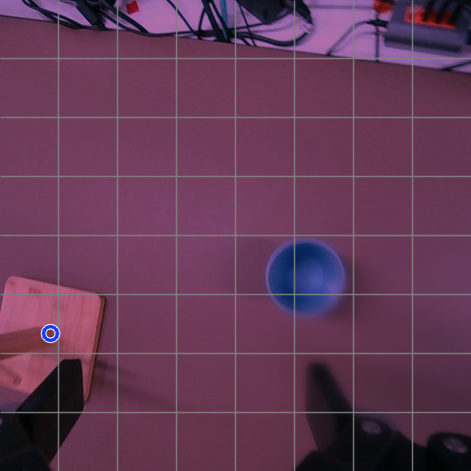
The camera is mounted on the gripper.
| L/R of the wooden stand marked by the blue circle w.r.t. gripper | Left |
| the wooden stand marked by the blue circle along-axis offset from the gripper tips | 15 inches |
